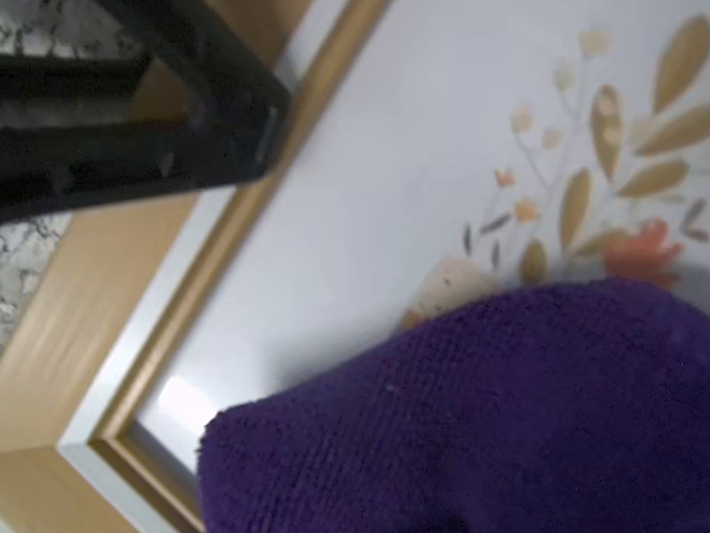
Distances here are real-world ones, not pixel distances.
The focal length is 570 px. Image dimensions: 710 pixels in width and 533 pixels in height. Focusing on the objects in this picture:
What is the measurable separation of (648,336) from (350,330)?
0.049 meters

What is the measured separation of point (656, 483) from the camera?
79mm

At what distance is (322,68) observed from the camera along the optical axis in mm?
102

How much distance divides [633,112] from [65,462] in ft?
0.396

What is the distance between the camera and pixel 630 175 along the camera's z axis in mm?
91

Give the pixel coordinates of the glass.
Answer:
(466, 61)

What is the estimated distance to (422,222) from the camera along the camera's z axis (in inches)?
3.93

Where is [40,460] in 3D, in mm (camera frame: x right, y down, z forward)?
(-63, 37, 115)

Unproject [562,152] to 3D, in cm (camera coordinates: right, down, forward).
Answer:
(3.4, -1.7, 9.4)

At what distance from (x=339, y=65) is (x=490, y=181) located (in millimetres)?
32

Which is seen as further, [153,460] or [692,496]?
[153,460]

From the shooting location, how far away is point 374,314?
4.02 inches

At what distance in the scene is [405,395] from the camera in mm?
86

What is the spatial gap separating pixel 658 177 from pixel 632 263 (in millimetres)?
13

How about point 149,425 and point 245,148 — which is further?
point 149,425

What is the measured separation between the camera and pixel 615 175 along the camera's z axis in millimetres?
91

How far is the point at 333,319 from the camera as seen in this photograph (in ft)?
0.342
